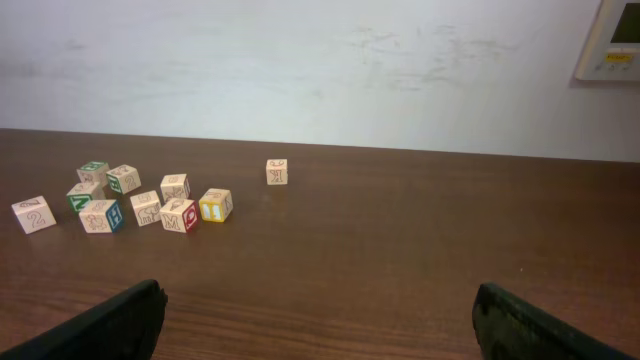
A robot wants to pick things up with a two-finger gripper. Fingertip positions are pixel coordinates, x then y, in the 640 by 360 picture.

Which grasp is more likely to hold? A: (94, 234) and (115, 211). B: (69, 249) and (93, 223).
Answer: A

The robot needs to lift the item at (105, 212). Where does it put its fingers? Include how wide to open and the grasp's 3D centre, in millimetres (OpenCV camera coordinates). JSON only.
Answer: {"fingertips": [[83, 239], [125, 206]], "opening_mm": 69, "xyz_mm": [-263, 54, 400]}

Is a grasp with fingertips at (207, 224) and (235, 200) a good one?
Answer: Yes

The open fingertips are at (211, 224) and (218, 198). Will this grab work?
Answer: Yes

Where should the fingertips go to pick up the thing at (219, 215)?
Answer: [[198, 209], [236, 211]]

